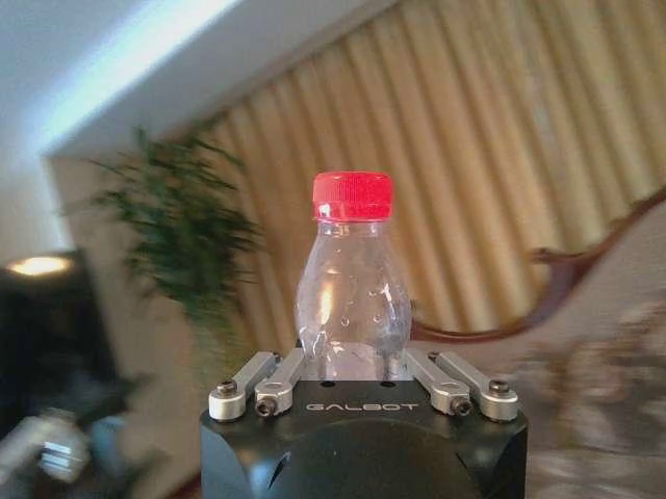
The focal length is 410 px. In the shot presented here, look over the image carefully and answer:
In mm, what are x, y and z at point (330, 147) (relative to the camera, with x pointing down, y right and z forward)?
(-615, 13, 2381)

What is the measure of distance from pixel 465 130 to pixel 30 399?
8.482ft

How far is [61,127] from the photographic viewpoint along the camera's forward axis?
226.7cm

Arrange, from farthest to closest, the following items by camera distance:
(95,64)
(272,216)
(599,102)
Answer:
1. (272,216)
2. (95,64)
3. (599,102)

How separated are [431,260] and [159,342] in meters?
1.857

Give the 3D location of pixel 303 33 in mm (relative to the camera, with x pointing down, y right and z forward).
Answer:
(-1120, -128, 2072)

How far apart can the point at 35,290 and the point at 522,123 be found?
8.482ft

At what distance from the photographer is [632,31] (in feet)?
5.552

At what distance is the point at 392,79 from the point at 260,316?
1.682m

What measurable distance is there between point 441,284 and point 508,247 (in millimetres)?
380

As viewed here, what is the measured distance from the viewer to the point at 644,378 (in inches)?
42.78

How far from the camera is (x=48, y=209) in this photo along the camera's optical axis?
245.8 centimetres

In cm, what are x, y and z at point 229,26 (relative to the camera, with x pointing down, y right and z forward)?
(-99.6, -43.5, 178.0)

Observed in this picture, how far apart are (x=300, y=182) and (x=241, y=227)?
1.799 feet

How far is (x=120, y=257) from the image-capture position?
2.592 metres

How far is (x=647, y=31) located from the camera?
167.0 centimetres

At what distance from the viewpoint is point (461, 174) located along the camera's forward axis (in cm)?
205.0

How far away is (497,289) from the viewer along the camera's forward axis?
204.4 centimetres

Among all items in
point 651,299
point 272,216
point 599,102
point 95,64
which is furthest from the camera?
point 272,216

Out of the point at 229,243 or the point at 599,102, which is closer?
the point at 599,102

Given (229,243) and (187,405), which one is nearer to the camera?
(229,243)

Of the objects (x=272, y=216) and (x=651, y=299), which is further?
(x=272, y=216)

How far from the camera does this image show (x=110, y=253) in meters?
2.605
